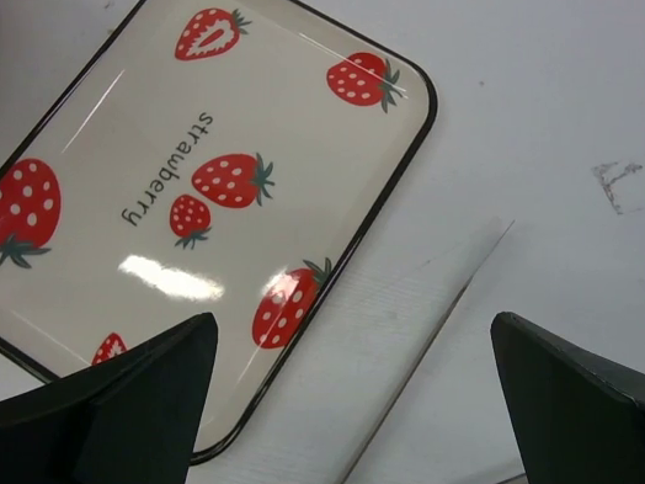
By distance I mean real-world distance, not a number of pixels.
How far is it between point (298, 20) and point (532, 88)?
20.8cm

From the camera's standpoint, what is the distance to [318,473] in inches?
13.14

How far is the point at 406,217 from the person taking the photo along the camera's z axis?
377mm

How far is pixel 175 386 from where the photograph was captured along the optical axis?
0.380 feet

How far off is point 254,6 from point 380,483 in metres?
0.397

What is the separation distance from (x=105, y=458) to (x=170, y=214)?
31.8cm

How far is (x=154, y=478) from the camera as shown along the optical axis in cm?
10.4

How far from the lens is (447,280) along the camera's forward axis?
363mm

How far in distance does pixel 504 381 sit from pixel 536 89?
13.34 inches

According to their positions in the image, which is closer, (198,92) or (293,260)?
(293,260)

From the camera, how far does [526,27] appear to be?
415 millimetres

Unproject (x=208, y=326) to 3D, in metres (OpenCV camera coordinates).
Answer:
(-0.033, 0.025, 0.142)

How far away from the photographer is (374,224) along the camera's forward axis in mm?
377

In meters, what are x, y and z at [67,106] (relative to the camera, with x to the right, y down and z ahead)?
(-0.208, -0.110, 0.410)

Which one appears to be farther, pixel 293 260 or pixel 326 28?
pixel 326 28

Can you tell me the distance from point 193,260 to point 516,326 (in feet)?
0.950

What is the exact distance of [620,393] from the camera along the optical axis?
8.3 cm

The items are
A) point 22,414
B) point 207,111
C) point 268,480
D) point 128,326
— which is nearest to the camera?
point 22,414

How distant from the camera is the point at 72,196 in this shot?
394 mm

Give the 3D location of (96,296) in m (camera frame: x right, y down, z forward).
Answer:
(-0.169, 0.041, 0.373)

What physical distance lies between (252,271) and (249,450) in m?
0.128

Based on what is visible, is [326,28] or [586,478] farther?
[326,28]

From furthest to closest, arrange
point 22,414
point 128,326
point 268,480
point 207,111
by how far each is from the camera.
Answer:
1. point 207,111
2. point 128,326
3. point 268,480
4. point 22,414
